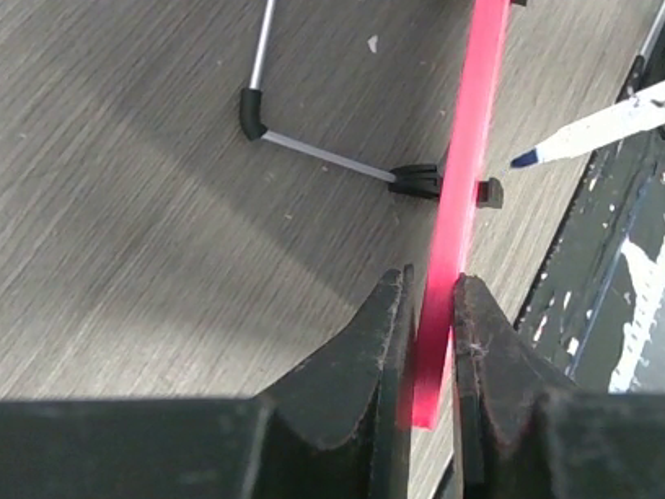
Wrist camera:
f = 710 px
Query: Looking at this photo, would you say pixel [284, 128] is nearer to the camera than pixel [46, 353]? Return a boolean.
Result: False
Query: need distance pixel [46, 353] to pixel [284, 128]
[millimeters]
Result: The distance is about 154 mm.
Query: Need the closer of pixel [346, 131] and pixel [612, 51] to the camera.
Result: Closer: pixel [346, 131]
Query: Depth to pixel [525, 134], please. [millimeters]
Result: Approximately 475 mm.
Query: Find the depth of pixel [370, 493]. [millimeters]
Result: Around 83 mm.
